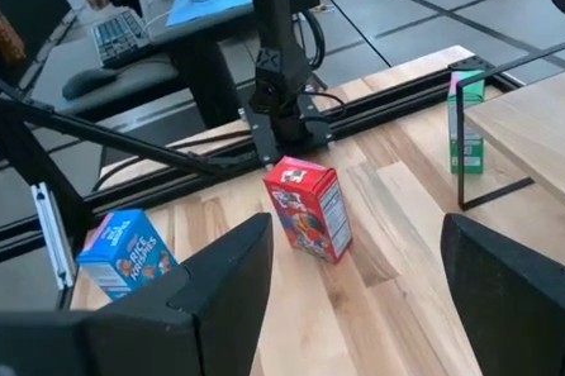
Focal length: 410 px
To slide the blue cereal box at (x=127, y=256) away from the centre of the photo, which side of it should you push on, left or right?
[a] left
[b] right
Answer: b
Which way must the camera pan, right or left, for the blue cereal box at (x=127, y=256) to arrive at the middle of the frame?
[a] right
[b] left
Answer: b
